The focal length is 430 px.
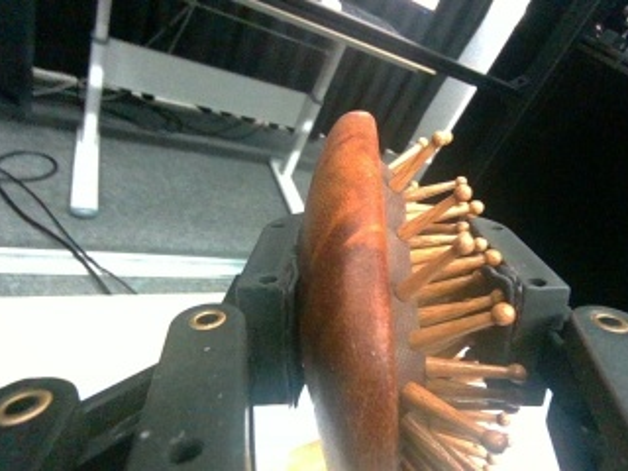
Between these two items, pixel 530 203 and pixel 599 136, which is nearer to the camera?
pixel 599 136

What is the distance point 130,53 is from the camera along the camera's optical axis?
1396mm

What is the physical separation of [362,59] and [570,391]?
7.066 ft

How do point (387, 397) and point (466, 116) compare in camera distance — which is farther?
point (466, 116)

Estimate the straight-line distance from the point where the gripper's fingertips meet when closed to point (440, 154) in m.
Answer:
1.368

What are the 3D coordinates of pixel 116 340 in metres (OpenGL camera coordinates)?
(-0.157, -0.084, -0.351)

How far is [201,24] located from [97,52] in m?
0.450

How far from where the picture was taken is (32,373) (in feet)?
0.998

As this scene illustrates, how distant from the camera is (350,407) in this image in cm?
6.4

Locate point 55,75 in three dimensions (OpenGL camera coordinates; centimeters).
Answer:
(-102.3, 63.6, -175.8)

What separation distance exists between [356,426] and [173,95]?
1.635m

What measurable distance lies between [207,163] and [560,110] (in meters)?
1.287

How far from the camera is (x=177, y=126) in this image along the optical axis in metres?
1.893

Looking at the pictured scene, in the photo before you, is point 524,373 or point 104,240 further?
point 104,240

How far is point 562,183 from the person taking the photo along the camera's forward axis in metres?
1.184

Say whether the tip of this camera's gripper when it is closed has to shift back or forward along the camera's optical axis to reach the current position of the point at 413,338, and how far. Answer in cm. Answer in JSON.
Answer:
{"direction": "back", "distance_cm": 3.4}

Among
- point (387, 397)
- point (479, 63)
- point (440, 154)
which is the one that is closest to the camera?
point (387, 397)

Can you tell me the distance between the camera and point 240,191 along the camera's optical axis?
1.699m

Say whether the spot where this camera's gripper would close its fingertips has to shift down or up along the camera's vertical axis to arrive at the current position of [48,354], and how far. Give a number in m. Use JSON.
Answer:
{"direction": "down", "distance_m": 0.079}

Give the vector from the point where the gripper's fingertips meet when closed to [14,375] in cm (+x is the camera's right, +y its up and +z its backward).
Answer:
(-21.9, -8.7, -18.7)

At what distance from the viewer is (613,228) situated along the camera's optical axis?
1058mm

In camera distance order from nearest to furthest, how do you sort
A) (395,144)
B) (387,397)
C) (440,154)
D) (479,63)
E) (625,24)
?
(387,397), (625,24), (440,154), (479,63), (395,144)

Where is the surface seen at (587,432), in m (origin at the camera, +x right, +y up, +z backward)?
(0.042, -0.030, -0.062)

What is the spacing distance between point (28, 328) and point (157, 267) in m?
0.957

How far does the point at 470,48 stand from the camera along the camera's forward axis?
2136 mm

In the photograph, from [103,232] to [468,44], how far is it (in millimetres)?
1898

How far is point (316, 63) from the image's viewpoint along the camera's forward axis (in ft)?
6.088
